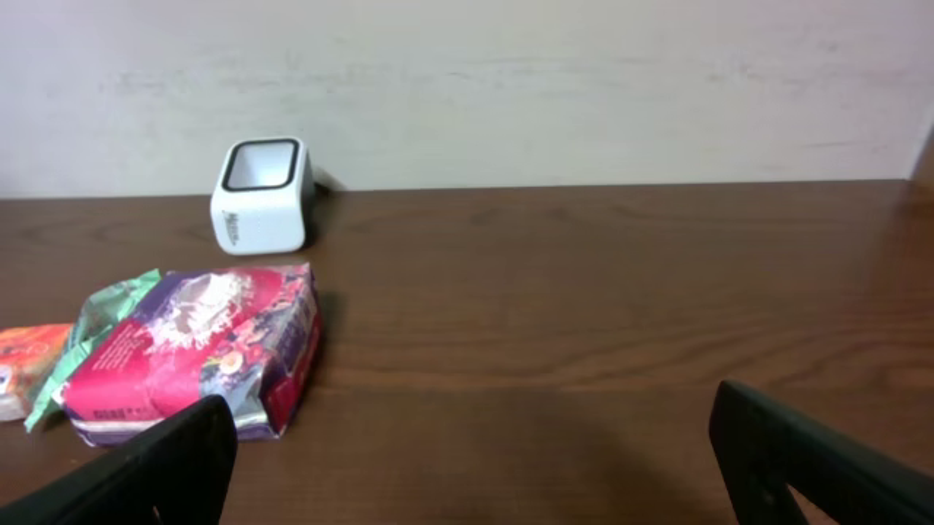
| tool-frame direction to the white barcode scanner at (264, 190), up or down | Down. |
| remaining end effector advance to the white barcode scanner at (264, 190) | 38 cm. |
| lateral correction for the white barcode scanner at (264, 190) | Left. |
